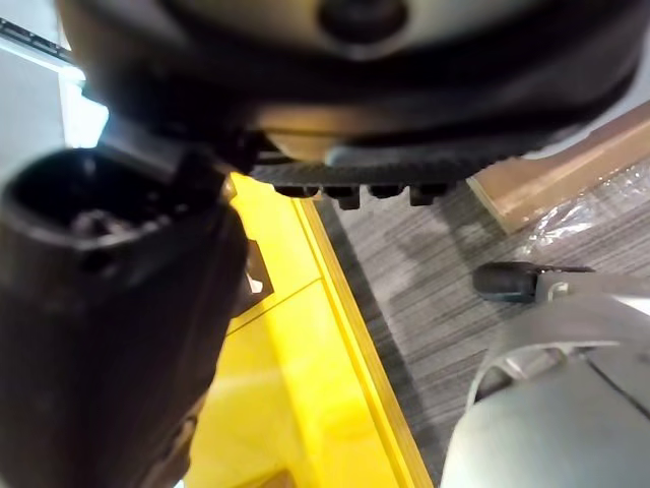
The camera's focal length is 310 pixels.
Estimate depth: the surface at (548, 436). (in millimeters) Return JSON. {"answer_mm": 108}
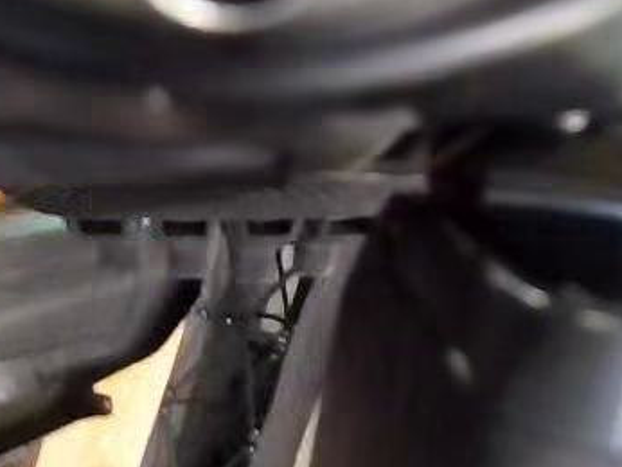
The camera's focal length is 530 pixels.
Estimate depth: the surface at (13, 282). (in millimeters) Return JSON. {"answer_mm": 311}
